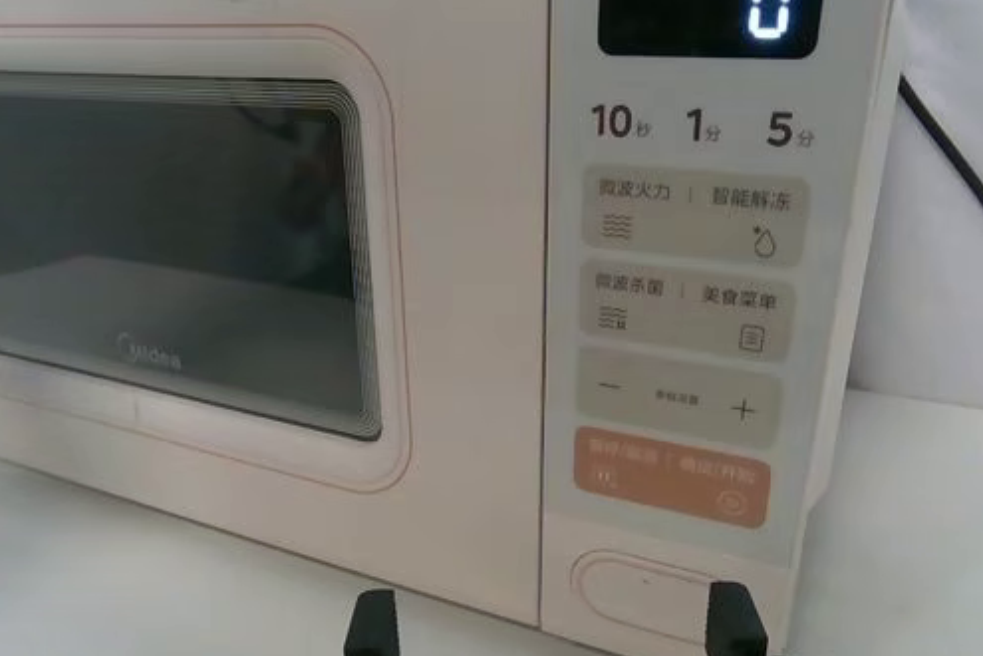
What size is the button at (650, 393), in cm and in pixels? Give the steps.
Actual size ~ 5.6 cm
Edge pixels: (577, 383), (778, 413)
Size in the image = sqrt((778 - 577)**2 + (413 - 383)**2) = 203 px
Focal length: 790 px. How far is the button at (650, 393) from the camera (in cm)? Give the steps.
Distance from the camera = focal length * actual size / size in the image = 790 * 5.6 / 203 = 21.8 cm
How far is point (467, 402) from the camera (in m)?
0.25
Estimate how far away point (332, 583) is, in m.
0.32
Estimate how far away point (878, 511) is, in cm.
36.8
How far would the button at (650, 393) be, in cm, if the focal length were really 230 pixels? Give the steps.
Distance from the camera = focal length * actual size / size in the image = 230 * 5.6 / 203 = 6.3 cm
